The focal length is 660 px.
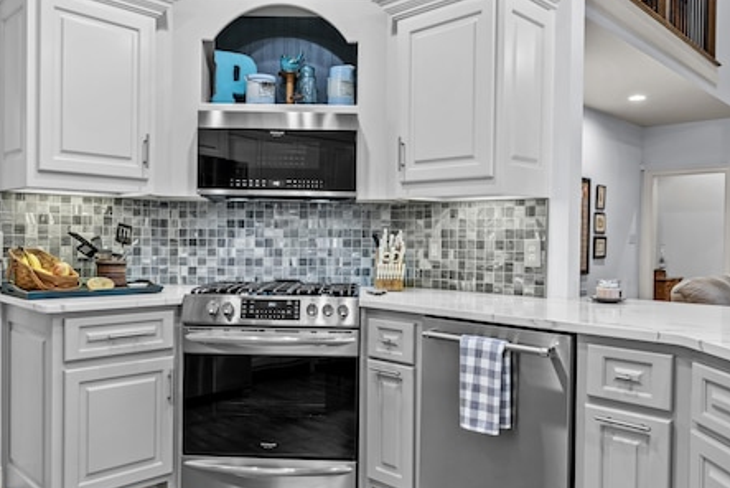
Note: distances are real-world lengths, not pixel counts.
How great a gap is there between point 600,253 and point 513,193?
4.46m

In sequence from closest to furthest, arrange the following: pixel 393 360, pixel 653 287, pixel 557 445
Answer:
1. pixel 557 445
2. pixel 393 360
3. pixel 653 287

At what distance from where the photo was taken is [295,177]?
124 inches

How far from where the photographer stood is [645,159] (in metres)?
7.48

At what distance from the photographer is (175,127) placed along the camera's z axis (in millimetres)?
3128

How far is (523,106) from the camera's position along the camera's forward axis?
2823 millimetres

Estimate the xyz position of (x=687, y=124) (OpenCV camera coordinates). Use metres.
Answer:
(3.39, -1.26, 7.12)

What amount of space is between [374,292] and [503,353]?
89cm

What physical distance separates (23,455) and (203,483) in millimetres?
757

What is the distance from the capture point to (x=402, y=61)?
9.92ft

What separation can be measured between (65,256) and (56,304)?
0.76 m

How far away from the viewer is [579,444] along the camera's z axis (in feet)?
7.10

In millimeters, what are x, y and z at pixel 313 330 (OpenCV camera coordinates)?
(-220, 369, 2811)

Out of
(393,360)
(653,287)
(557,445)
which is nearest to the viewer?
(557,445)

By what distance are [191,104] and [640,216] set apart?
230 inches

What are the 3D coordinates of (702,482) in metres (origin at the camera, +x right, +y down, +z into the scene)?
(0.92, 0.65, 1.85)

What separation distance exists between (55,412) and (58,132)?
113cm

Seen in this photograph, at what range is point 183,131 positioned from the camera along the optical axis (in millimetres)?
3134

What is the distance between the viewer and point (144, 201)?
11.2 feet

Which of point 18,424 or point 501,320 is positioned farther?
point 18,424

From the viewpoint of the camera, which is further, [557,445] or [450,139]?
[450,139]

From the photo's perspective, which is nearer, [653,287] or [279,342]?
[279,342]

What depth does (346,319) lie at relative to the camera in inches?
110
